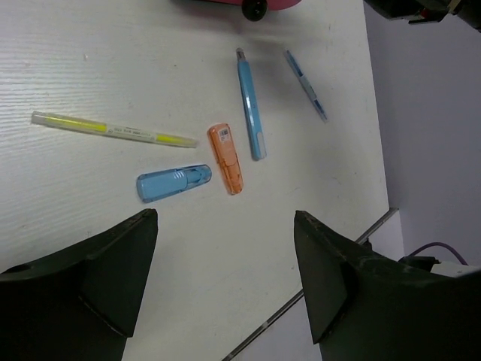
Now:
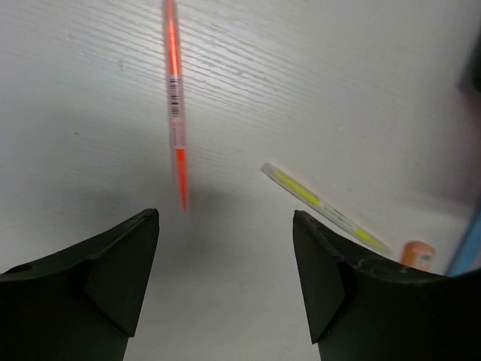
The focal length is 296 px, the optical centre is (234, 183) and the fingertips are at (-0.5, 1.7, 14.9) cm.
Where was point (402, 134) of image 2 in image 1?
[147, 45]
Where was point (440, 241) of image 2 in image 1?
[232, 117]
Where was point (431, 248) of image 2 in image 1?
[225, 124]
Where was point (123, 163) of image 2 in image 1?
out of view
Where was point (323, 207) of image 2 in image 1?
[114, 129]
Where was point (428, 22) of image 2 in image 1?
out of view
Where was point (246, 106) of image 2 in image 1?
out of view
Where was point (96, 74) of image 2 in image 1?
out of view
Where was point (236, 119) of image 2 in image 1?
out of view
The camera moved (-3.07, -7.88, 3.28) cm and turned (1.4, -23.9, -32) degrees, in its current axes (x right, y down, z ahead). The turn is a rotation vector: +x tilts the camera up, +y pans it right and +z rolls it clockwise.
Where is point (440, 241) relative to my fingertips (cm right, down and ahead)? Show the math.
Match in image 1: (232, 117)
Lens distortion: small
Corrected for the turn = (232, 117) rotated by (-1.4, 23.9, 32) degrees = (395, 164)
Shift in y = 164 - 241 = -77 px
Pixels from centre = 164 - 183 = -19 px
Depth = (focal length * move down - pixels from centre * move ahead) / shift = (296 * (-7.88) - (-19) * 3.28) / (-77) = (-2332.48 - (-62.32)) / (-77) = -2270.16 / (-77) = 29.5 cm
Right of the camera ≈ 20.8 cm
Down from the camera ≈ 5.8 cm
Offset = (right, down, depth) - fingertips = (20.8, 5.8, 29.5) - (-0.5, 1.7, 14.9) = (21.3, 4.1, 14.6) cm
If I closed now, would that point be between the fingertips? no
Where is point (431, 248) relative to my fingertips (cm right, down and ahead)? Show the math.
Match in image 1: (225, 124)
Lens distortion: small
Corrected for the turn = (225, 124) rotated by (-1.4, 23.9, 32) degrees = (383, 167)
Shift in y = 167 - 248 = -81 px
Pixels from centre = 167 - 183 = -16 px
Depth = (focal length * move down - pixels from centre * move ahead) / shift = (296 * (-7.88) - (-16) * 3.28) / (-81) = (-2332.48 - (-52.48)) / (-81) = -2280 / (-81) = 28.1 cm
Right of the camera ≈ 19.0 cm
Down from the camera ≈ 6.3 cm
Offset = (right, down, depth) - fingertips = (19.0, 6.3, 28.1) - (-0.5, 1.7, 14.9) = (19.5, 4.6, 13.2) cm
If I closed now, would that point be between the fingertips? no
